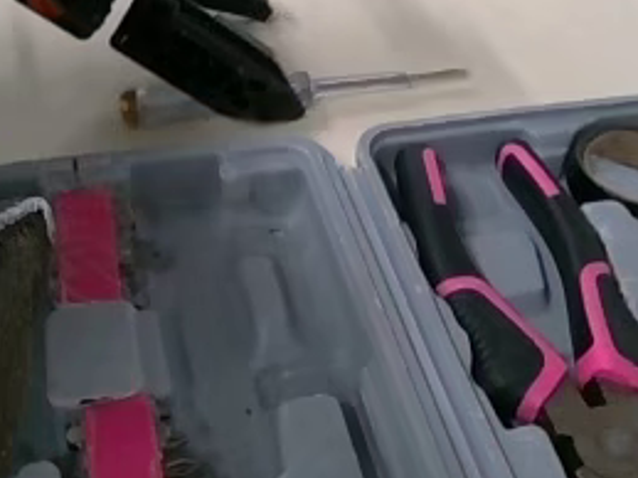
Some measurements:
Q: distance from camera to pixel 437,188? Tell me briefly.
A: About 296 millimeters from the camera.
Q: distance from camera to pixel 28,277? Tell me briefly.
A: About 95 millimeters from the camera.
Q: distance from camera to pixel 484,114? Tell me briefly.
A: About 319 millimeters from the camera.
